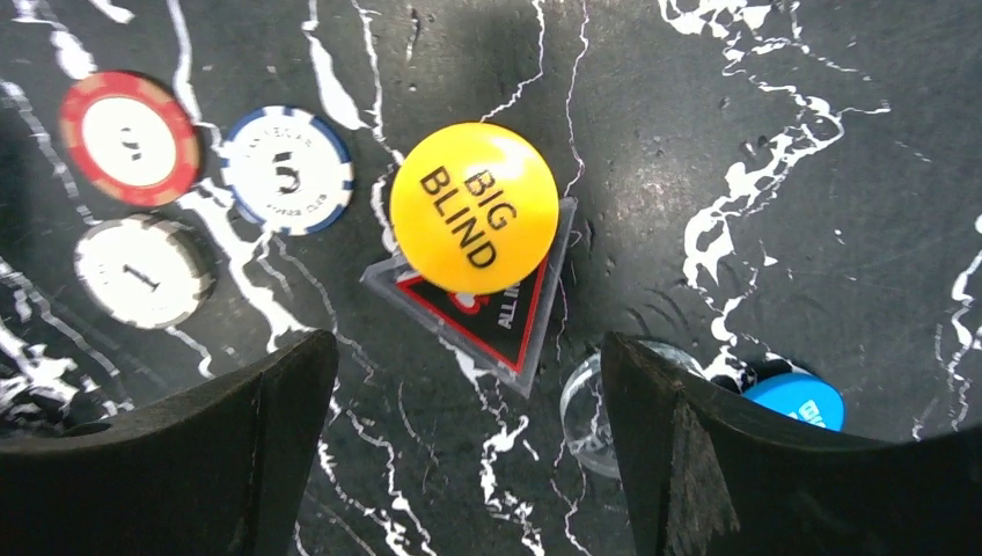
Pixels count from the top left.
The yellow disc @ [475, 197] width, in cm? About 5cm.
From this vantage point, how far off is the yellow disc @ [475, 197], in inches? 6in, roughly.
